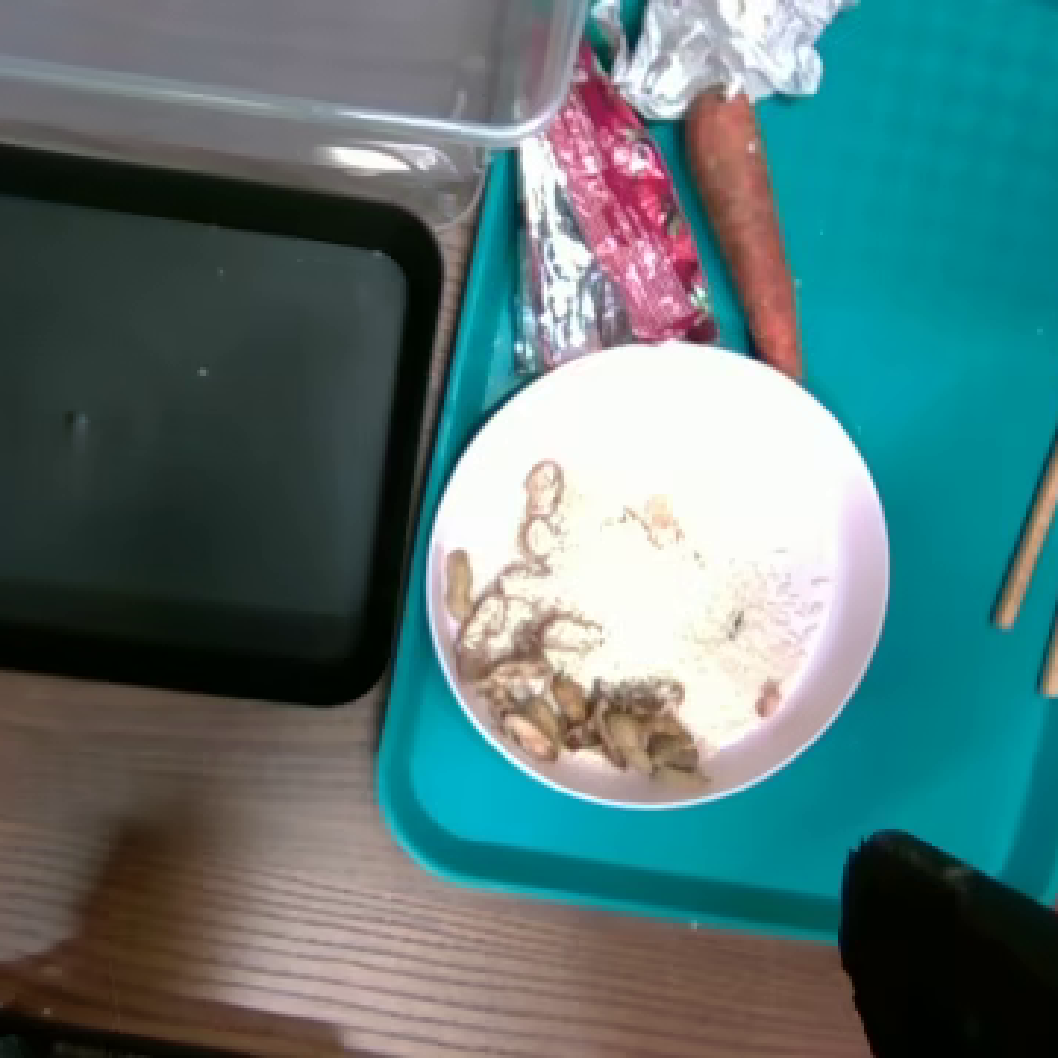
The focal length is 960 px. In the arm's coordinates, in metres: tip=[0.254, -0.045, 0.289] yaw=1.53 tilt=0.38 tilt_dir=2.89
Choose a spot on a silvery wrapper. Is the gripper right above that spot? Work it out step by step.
Silvery wrapper: pixel (733, 45)
Spot straight below the gripper: (331, 554)
Offset right in the image ≈ 0.147 m
Offset up in the image ≈ 0.191 m
Image right, in the arm's axes = (cos(yaw), sin(yaw)) = (cos(1.53), sin(1.53)) = (0.041, 0.999)
Image up, in the arm's axes = (-sin(yaw), cos(yaw)) = (-0.999, 0.041)
Move = offset right · image right + offset up · image up = 0.147 · (0.041, 0.999) + 0.191 · (-0.999, 0.041) = (-0.185, 0.155) m
Target = tip + move = (0.254, -0.045) + (-0.185, 0.155) = (0.069, 0.110) m
Length of the move = √((-0.185)² + 0.155²) = 0.241 m
Lined up (within 0.02 m)? 0.241 ≥ 0.02, so no
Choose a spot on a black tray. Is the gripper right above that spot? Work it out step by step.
Black tray: pixel (48, 368)
Spot straight below the gripper: (331, 554)
Offset right in the image ≈ -0.111 m
Offset up in the image ≈ 0.074 m
Image right, in the arm's axes = (cos(yaw), sin(yaw)) = (cos(1.53), sin(1.53)) = (0.041, 0.999)
Image up, in the arm's axes = (-sin(yaw), cos(yaw)) = (-0.999, 0.041)
Move = offset right · image right + offset up · image up = -0.111 · (0.041, 0.999) + 0.074 · (-0.999, 0.041) = (-0.078, -0.108) m
Target = tip + move = (0.254, -0.045) + (-0.078, -0.108) = (0.176, -0.153) m
Length of the move = √((-0.078)² + (-0.108)²) = 0.133 m
Lined up (within 0.02 m)? 0.133 ≥ 0.02, so no
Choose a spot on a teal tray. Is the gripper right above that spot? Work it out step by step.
Teal tray: pixel (962, 163)
Spot straight below the gripper: (331, 554)
Offset right in the image ≈ 0.259 m
Offset up in the image ≈ 0.162 m
Image right, in the arm's axes = (cos(yaw), sin(yaw)) = (cos(1.53), sin(1.53)) = (0.041, 0.999)
Image up, in the arm's axes = (-sin(yaw), cos(yaw)) = (-0.999, 0.041)
Move = offset right · image right + offset up · image up = 0.259 · (0.041, 0.999) + 0.162 · (-0.999, 0.041) = (-0.151, 0.265) m
Target = tip + move = (0.254, -0.045) + (-0.151, 0.265) = (0.103, 0.220) m
Length of the move = √((-0.151)² + 0.265²) = 0.305 m
Lined up (within 0.02 m)? 0.305 ≥ 0.02, so no
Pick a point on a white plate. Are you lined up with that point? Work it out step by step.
White plate: pixel (674, 421)
Spot straight below the gripper: (331, 554)
Offset right in the image ≈ 0.137 m
Offset up in the image ≈ 0.055 m
Image right, in the arm's axes = (cos(yaw), sin(yaw)) = (cos(1.53), sin(1.53)) = (0.041, 0.999)
Image up, in the arm's axes = (-sin(yaw), cos(yaw)) = (-0.999, 0.041)
Move = offset right · image right + offset up · image up = 0.137 · (0.041, 0.999) + 0.055 · (-0.999, 0.041) = (-0.049, 0.139) m
Target = tip + move = (0.254, -0.045) + (-0.049, 0.139) = (0.205, 0.094) m
Length of the move = √((-0.049)² + 0.139²) = 0.147 m
Lined up (within 0.02 m)? 0.147 ≥ 0.02, so no
